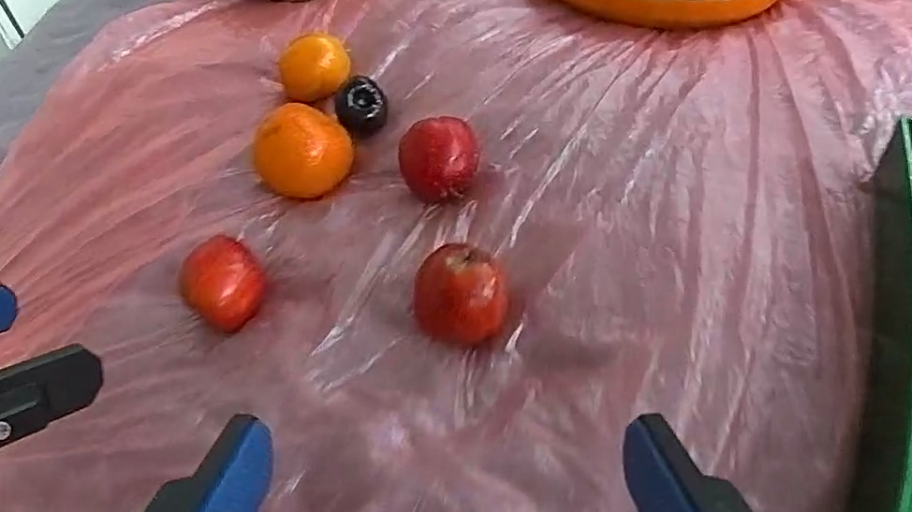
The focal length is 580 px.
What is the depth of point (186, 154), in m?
0.271
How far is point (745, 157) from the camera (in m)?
0.202
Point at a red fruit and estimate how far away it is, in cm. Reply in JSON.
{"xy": [462, 285], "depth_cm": 18.1}
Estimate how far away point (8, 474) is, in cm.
18.5
